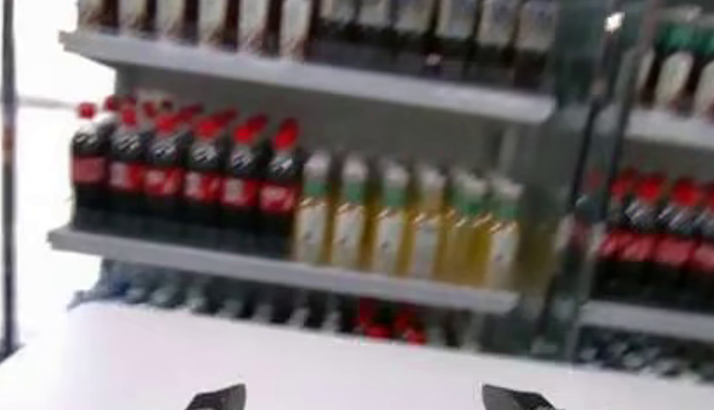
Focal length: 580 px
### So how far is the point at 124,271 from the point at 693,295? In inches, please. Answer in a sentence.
The distance separating the point at 124,271 and the point at 693,295 is roughly 46.8 in.

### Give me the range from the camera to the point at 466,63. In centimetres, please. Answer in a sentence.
From the viewpoint of this photo, the point at 466,63 is 109.1 cm away.

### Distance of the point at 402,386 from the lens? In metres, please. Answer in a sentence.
Looking through the camera, the point at 402,386 is about 0.512 m away.

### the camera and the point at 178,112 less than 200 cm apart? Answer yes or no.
Yes.

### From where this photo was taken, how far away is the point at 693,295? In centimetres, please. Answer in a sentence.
In this image, the depth of the point at 693,295 is roughly 112.9 cm.

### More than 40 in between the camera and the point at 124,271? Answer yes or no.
Yes.

